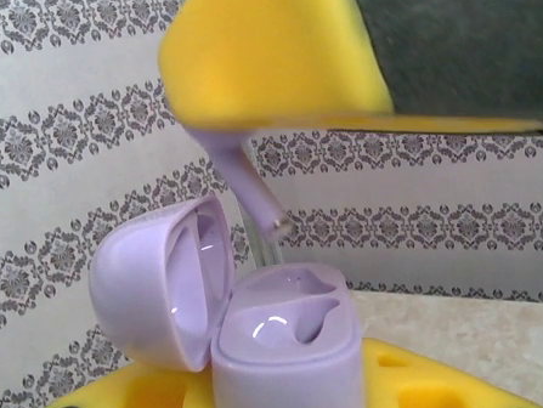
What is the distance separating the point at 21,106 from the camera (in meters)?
0.538

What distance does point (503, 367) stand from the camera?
50.2 centimetres

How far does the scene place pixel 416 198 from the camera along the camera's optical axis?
69.3 centimetres

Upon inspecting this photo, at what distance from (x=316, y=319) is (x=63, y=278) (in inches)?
22.30

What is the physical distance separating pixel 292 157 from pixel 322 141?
0.065 metres

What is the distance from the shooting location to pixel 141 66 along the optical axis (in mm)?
675

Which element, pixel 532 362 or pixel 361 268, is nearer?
pixel 532 362

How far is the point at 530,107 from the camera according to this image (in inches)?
2.35

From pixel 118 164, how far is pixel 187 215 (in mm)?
599

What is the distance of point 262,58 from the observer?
0.067 metres

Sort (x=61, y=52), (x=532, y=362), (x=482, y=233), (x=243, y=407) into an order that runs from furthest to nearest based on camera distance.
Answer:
(x=482, y=233) > (x=61, y=52) > (x=532, y=362) > (x=243, y=407)

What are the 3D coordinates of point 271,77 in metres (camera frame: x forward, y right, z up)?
(0.067, 0.000, 0.018)

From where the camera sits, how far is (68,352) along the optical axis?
0.575 metres

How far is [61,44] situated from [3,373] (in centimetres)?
37.6

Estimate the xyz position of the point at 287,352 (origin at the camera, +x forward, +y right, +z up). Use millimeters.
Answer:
(59, 2, -18)

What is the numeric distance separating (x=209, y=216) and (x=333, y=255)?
74.0 cm

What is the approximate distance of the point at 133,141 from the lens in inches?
26.07

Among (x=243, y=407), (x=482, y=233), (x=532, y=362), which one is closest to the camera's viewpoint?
(x=243, y=407)

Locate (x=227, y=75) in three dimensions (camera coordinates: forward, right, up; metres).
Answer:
(0.072, -0.007, 0.019)

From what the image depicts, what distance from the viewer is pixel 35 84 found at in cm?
55.1

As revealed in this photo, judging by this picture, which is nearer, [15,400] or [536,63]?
[536,63]

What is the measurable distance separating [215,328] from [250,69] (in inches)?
1.54

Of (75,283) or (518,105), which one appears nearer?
(518,105)
